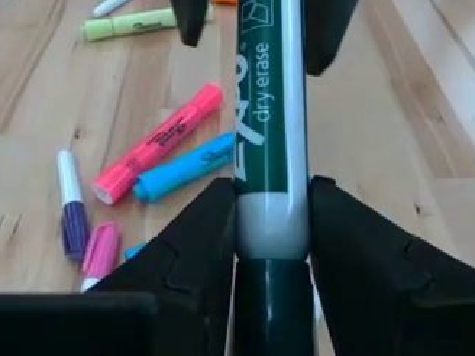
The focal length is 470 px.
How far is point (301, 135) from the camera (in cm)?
10.4
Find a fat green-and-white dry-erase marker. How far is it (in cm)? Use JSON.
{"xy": [270, 89], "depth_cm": 10.6}
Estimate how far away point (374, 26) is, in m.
0.45
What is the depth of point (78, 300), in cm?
3.5
